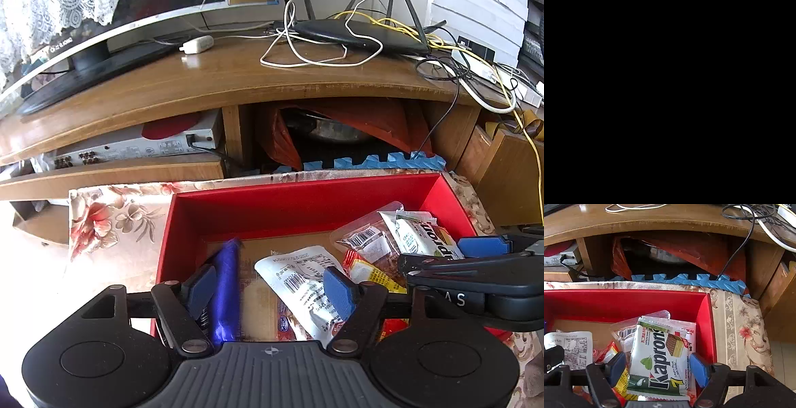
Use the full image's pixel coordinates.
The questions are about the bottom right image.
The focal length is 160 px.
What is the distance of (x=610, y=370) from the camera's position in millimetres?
88

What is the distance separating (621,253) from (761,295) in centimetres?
37.3

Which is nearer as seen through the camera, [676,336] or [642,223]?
[676,336]

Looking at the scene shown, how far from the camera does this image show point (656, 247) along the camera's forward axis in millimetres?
326

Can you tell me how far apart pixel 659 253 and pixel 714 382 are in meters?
0.35

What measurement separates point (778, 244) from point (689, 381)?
25.5 centimetres

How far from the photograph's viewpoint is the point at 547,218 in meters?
0.30

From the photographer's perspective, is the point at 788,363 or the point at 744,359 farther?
the point at 788,363

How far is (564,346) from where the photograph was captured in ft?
0.50

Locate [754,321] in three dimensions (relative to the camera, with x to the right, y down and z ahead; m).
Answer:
(0.147, 0.025, 0.252)

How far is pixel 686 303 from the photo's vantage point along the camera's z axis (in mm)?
220

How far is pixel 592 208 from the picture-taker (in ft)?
0.95

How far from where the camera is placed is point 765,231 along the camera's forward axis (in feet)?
0.71

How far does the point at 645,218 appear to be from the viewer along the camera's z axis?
0.726 ft

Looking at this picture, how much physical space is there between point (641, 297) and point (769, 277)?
32.7 cm

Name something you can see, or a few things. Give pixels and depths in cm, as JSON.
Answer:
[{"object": "box", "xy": [621, 302], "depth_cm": 21.9}, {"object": "floral cloth", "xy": [738, 319], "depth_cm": 25.6}]

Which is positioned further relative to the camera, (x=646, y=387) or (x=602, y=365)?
(x=646, y=387)

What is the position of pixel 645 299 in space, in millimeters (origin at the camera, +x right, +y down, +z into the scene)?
(-33, -10, 215)
